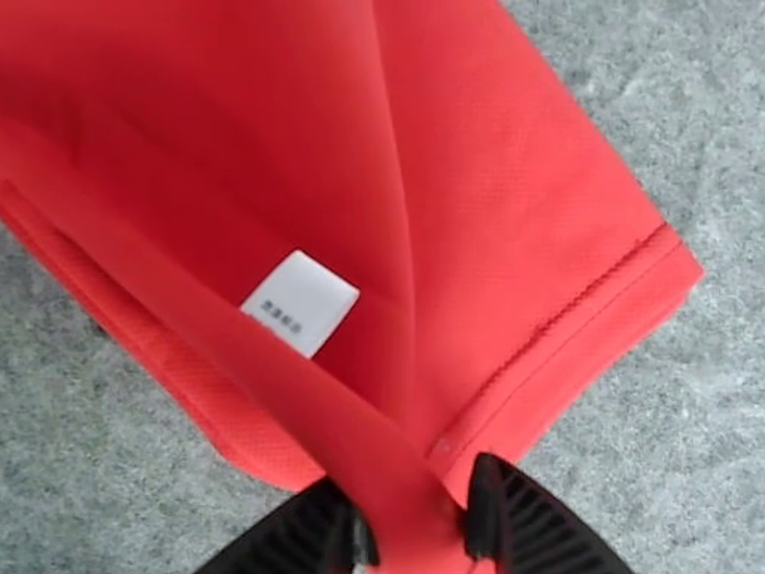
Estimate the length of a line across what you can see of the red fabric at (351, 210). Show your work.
Actual size ≈ 12.8 cm
Edge pixels: (167, 385), (529, 43)
Size in the image = √((529 - 167)² + (385 - 43)²) = 498 px
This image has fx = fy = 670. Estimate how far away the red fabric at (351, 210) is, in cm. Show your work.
Depth = focal length × actual size / size in the image = 670 × 12.8 / 498 = 17.2 cm
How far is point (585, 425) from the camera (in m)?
0.201
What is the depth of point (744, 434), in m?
0.212
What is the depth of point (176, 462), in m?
0.178
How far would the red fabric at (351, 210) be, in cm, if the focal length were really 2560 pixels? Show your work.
Depth = focal length × actual size / size in the image = 2560 × 12.8 / 498 = 65.8 cm
